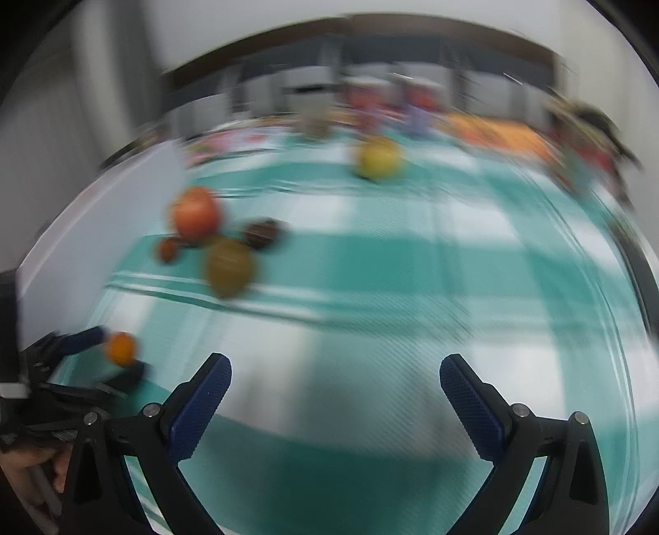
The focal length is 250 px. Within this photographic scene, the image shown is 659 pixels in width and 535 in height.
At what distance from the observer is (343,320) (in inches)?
6.52

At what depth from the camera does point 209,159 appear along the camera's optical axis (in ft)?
1.507

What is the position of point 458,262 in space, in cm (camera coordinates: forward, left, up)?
(18.6, -10.0, 1.7)

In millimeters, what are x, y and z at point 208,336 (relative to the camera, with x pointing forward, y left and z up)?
(169, 93, -39)

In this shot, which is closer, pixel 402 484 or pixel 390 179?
pixel 402 484

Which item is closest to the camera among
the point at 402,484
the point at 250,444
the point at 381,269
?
the point at 402,484

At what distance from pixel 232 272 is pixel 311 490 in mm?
150

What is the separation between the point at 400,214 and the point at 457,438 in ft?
0.653

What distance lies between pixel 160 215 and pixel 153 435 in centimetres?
39.2

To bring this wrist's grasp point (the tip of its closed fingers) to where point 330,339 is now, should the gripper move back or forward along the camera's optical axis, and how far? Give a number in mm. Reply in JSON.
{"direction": "forward", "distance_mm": 28}

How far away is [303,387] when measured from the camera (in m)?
0.138

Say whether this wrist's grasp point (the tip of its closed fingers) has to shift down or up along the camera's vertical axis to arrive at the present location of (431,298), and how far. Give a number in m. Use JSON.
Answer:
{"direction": "up", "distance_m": 0.026}

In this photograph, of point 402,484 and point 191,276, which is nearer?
point 402,484

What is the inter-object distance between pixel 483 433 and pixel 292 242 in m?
0.206

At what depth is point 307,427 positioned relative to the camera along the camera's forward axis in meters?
0.122

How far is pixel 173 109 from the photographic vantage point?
1.071 m

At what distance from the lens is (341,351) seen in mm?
152

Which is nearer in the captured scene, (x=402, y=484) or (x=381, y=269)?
(x=402, y=484)

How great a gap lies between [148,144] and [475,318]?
177.5 centimetres

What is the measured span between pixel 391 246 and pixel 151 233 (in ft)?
1.074

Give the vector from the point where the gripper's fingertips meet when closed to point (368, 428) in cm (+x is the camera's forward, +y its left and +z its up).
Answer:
(-1.1, -1.7, -4.1)

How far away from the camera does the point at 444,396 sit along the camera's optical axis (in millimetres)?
122

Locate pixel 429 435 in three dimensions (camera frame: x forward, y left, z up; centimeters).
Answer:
(10.9, -5.1, -8.0)

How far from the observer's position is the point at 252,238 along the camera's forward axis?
21.0 cm

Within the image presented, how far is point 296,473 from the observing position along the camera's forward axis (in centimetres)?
10.4

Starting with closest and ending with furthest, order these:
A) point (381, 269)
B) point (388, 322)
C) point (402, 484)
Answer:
point (402, 484), point (388, 322), point (381, 269)

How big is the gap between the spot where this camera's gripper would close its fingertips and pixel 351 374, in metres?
0.022
